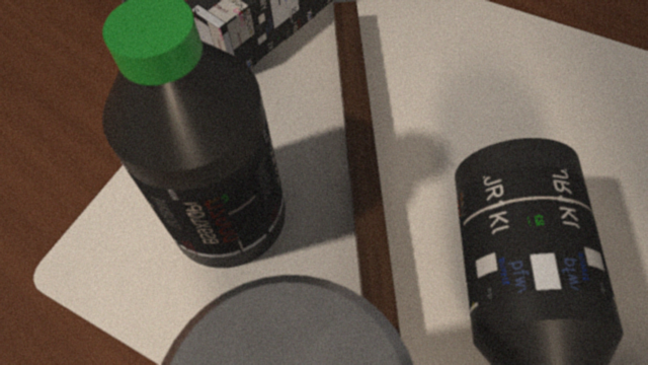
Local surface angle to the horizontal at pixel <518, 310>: 34 degrees
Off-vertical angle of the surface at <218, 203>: 0 degrees
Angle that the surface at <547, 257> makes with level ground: 8 degrees
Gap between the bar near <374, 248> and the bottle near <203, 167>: 3.6 cm
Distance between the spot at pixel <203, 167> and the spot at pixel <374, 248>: 10.0 cm
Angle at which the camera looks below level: 59 degrees
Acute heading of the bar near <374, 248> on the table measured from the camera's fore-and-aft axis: 1 degree
